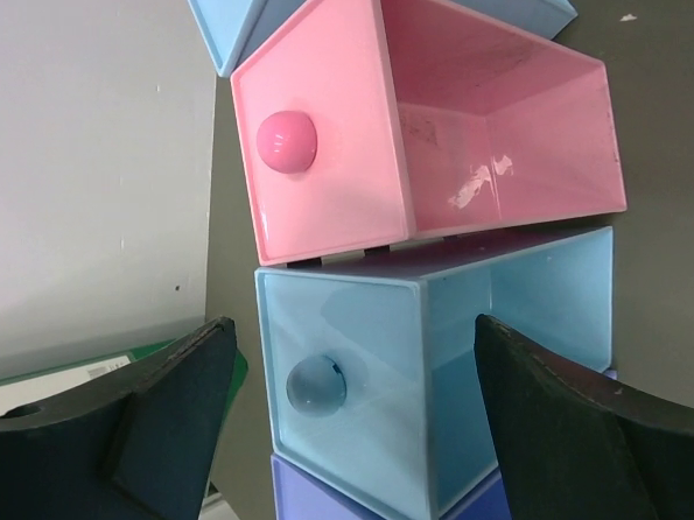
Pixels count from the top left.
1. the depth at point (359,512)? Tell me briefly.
Its depth is about 5.7 inches.
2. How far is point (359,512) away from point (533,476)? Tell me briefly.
About 2.7 inches apart.
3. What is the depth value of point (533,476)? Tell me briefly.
It's about 3.9 inches away.
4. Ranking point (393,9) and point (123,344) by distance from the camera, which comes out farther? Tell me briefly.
I'd go with point (123,344).
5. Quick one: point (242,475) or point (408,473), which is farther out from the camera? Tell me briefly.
Point (242,475) is the more distant one.
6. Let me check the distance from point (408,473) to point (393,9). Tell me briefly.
About 5.5 inches.
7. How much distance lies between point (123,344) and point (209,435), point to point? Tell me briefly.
Estimated: 18.5 inches.
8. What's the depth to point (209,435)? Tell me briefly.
Its depth is about 4.9 inches.
